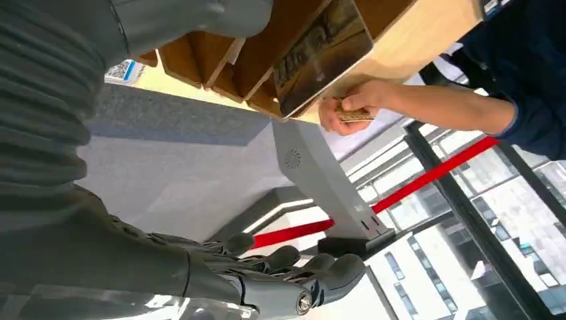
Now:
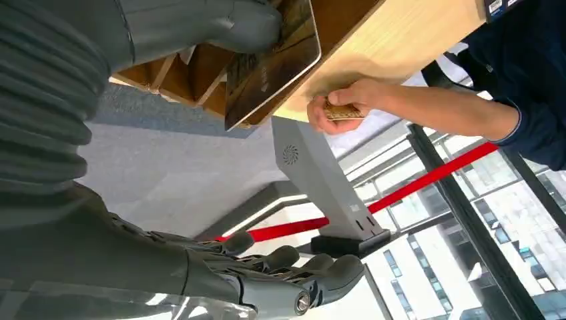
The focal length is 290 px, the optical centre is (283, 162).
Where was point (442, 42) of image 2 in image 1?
[440, 42]
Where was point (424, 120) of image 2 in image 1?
[427, 117]
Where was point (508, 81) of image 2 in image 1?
[503, 77]
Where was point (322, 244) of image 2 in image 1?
[328, 245]
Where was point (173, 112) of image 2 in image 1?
[173, 123]
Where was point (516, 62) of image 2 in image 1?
[510, 59]
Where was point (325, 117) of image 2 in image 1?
[338, 119]
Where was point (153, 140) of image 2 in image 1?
[154, 150]
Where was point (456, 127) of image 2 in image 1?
[458, 122]
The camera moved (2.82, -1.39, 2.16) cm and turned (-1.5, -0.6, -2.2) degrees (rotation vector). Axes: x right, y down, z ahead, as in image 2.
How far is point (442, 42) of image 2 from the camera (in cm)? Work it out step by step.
In image 1: (440, 42)
Lens distortion: small
With the camera's turn undone = (440, 42) rotated by (1.5, 0.6, 2.2) degrees = (450, 39)
Parallax in x = 450 - 442 = 8 px, too small to triangulate
Depth by eye ≈ 44.5 cm
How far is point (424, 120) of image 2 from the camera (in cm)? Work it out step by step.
In image 1: (427, 117)
Lens distortion: small
With the camera's turn undone = (427, 117) rotated by (1.5, 0.6, 2.2) degrees = (433, 115)
Parallax in x = 433 - 424 = 9 px, too small to triangulate
Depth by eye ≈ 49.8 cm
